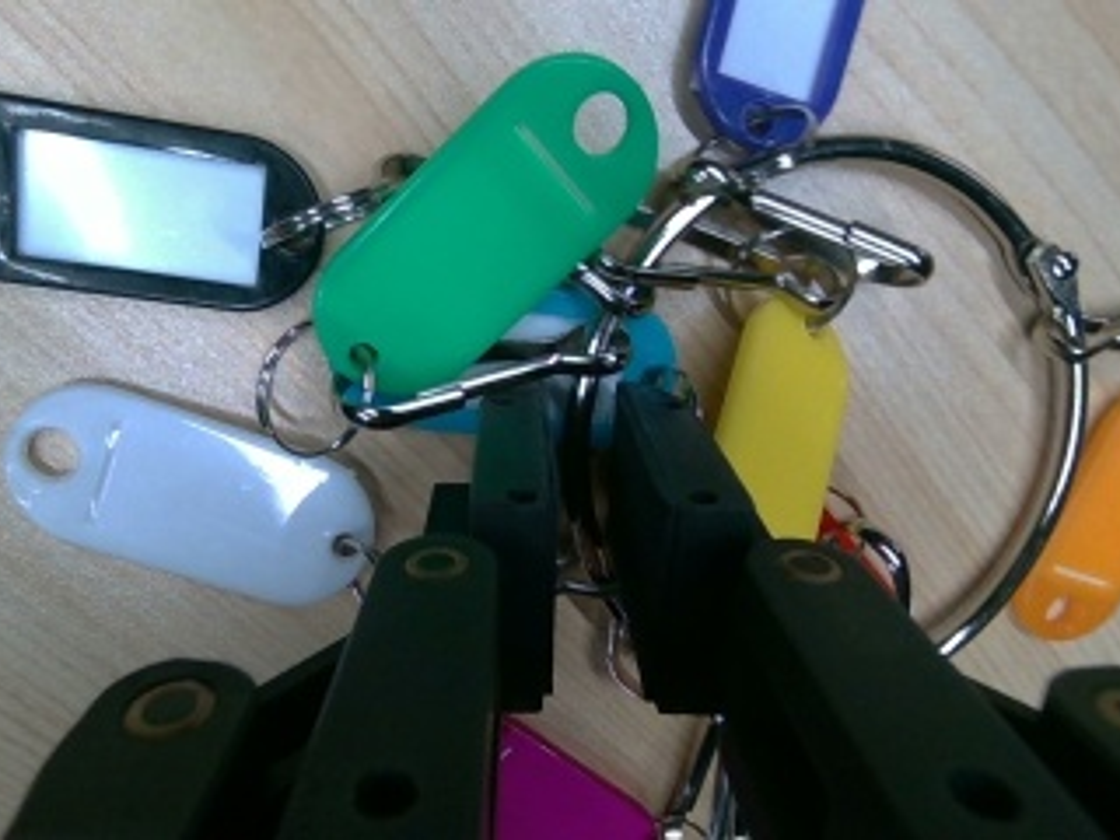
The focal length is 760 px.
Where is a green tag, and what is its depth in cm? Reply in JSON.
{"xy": [484, 218], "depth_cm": 8.9}
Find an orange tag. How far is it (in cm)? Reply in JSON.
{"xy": [1118, 502], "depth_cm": 12.7}
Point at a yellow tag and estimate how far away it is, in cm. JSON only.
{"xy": [778, 411], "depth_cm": 10.7}
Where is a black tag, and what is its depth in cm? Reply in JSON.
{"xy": [110, 201], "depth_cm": 9.2}
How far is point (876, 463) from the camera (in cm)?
12.3
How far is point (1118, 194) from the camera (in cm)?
11.9
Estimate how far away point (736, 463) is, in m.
0.094
